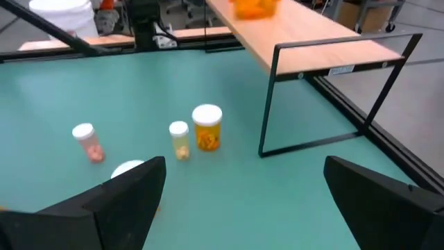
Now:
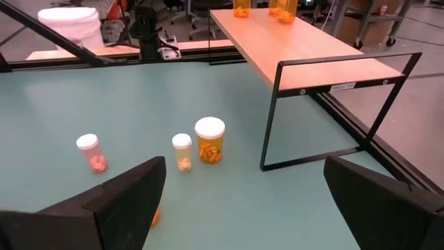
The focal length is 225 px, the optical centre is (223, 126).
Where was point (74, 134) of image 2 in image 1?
[69, 124]
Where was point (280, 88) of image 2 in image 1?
[277, 72]
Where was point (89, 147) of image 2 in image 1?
[86, 137]
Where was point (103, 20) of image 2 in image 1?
[96, 10]
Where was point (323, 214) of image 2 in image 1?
[321, 199]
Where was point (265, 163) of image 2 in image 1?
[263, 150]
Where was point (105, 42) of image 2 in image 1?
[99, 32]
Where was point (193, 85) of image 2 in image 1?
[190, 73]
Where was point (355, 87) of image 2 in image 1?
[354, 70]
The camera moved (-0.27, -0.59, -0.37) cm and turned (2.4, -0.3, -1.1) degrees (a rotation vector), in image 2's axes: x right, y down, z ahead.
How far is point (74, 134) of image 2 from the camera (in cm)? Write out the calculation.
In image 1: (69, 124)
Lens distortion: small
Without the rotation = (69, 124) rotated by (-2.4, 0.3, 1.1) degrees = (71, 130)
Shift in y = 130 - 134 = -4 px, too small to triangulate
Estimated depth ~ 40.5 cm
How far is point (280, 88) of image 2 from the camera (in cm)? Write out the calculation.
In image 1: (277, 72)
Lens distortion: small
Without the rotation = (277, 72) rotated by (-2.4, 0.3, 1.1) degrees = (279, 83)
Shift in y = 83 - 88 = -5 px, too small to triangulate
Estimated depth ~ 27.1 cm
